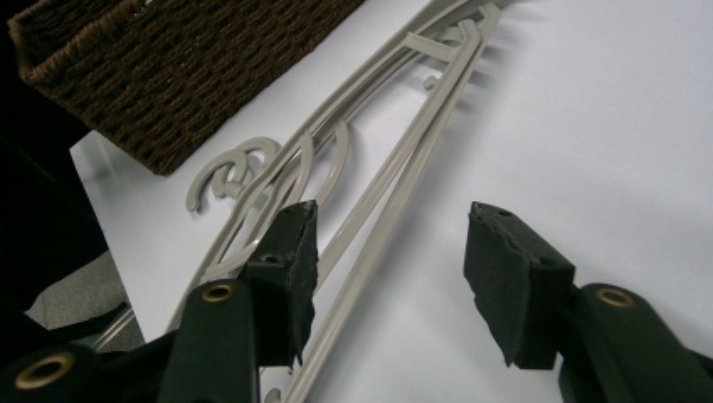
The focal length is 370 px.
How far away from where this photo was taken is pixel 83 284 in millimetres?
1286

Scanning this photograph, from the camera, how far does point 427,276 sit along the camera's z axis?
19.6cm

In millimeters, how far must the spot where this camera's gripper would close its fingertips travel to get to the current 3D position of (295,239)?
37

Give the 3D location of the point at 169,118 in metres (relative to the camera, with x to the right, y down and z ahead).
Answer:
(-0.164, -0.073, 0.320)

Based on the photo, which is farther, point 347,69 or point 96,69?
point 347,69

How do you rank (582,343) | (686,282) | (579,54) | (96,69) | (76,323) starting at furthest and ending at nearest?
1. (76,323)
2. (96,69)
3. (579,54)
4. (686,282)
5. (582,343)

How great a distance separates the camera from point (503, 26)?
275 mm

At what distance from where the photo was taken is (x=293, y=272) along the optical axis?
0.075 m

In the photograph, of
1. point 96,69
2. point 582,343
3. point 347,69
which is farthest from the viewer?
point 347,69

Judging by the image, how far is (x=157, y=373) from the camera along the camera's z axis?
0.209 feet

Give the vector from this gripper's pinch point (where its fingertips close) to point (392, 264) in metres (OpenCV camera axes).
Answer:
(0.012, 0.029, 0.096)

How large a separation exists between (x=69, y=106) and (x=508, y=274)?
1.072ft

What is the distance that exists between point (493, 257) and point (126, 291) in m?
0.296

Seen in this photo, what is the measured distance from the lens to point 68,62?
259 mm

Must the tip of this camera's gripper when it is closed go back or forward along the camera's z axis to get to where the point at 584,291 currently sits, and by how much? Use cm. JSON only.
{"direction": "back", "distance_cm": 4.4}

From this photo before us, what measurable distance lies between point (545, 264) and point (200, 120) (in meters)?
0.334

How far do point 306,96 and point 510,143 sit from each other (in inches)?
7.31

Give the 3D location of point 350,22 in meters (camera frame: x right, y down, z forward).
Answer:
(-0.006, -0.181, 0.368)

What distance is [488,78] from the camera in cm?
25.3

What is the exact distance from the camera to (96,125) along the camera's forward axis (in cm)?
28.8

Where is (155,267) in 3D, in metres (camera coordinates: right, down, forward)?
(-0.158, 0.052, 0.287)

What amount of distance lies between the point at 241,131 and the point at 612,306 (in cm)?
32.5

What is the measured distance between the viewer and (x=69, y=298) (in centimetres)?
127.5

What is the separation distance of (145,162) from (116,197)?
7.2 cm

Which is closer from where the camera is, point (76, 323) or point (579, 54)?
point (579, 54)

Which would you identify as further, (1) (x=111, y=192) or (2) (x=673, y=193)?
(1) (x=111, y=192)

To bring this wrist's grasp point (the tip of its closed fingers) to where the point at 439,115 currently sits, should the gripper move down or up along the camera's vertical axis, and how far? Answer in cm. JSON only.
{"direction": "up", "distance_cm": 5.8}
